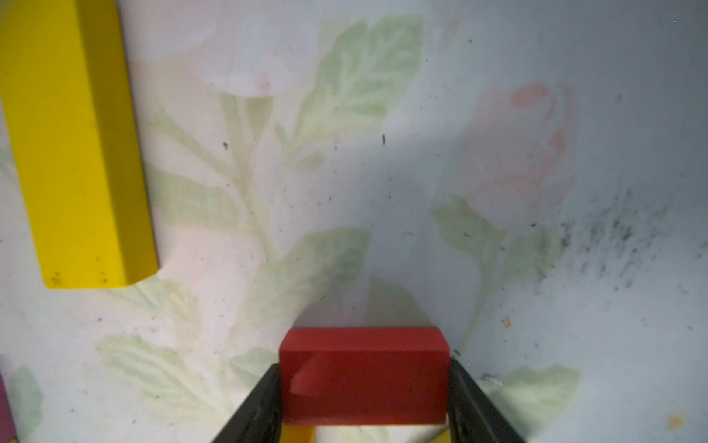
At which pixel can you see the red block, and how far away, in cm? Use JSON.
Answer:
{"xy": [364, 387], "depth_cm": 8.4}

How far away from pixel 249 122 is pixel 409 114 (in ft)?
0.189

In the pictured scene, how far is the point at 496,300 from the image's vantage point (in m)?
0.098

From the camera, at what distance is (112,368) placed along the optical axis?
106mm

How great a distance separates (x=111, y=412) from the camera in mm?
110

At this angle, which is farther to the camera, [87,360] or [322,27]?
[87,360]

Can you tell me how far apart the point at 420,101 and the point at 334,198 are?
0.145 ft

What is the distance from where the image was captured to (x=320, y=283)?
9.8 centimetres

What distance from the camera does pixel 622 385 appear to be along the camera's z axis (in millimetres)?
103

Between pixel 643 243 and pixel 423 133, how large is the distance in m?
0.092

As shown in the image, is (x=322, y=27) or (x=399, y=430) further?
(x=399, y=430)

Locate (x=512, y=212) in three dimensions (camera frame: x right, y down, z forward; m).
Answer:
(0.059, -0.005, 0.093)

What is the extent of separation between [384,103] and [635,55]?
0.086m

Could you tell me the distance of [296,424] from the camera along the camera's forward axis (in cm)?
8.6

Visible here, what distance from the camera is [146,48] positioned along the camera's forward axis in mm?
87

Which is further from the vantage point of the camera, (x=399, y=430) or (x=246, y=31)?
(x=399, y=430)

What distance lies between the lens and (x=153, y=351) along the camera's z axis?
105 mm

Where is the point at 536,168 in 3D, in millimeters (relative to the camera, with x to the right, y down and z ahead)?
(66, -20, 90)
